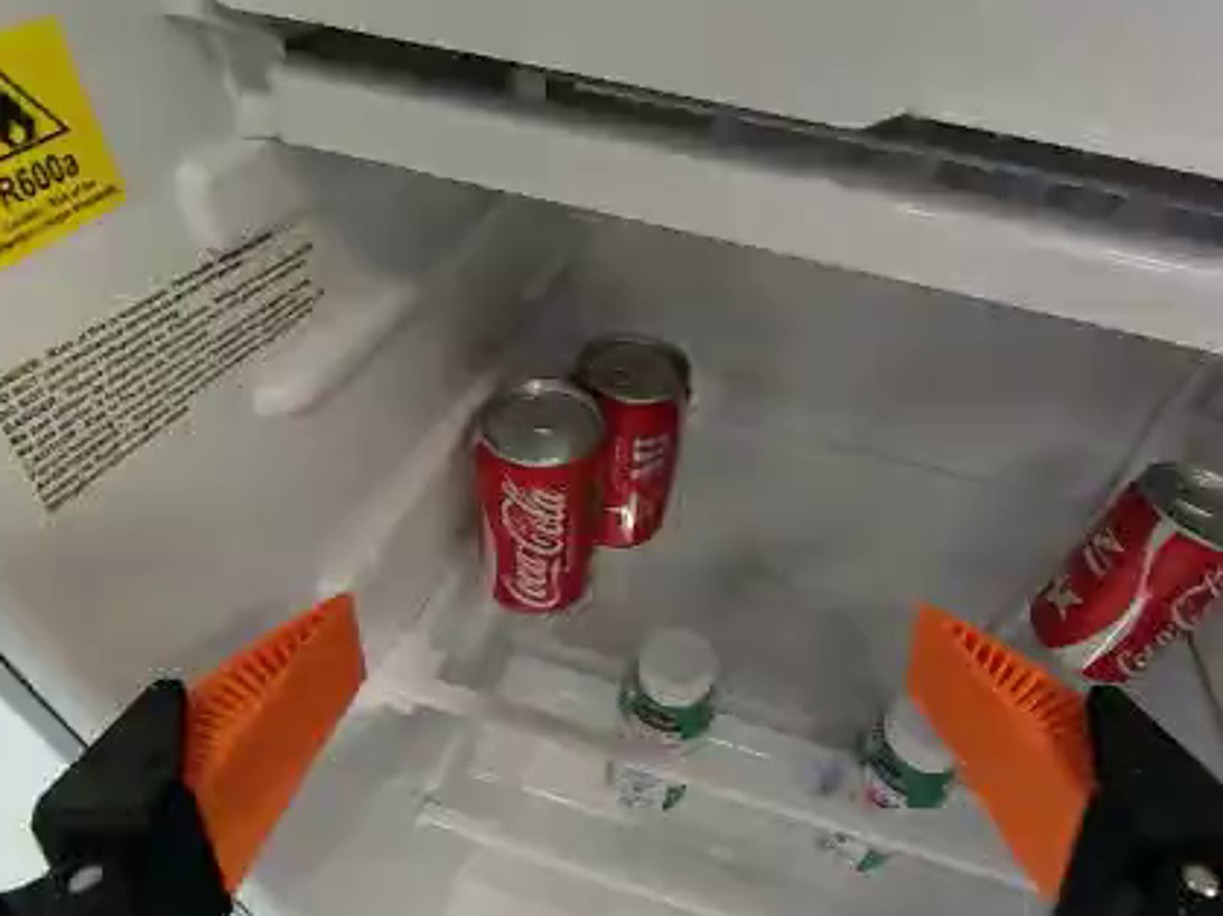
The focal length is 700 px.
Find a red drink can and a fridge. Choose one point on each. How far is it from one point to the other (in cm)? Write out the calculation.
Red drink can: pixel (541, 427), depth ≈ 29.1 cm
Fridge: pixel (418, 68), depth ≈ 14.7 cm
Gap across the image ≈ 6.9 cm
Depth gap = 29.1 − 14.7 = 14.4 cm
Straight-line distance = √(gap across the image² + depth gap²) = √(6.9² + 14.4²) = 16.0 cm
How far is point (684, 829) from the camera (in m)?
0.448
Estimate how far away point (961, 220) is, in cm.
13.1
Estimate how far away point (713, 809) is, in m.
0.454
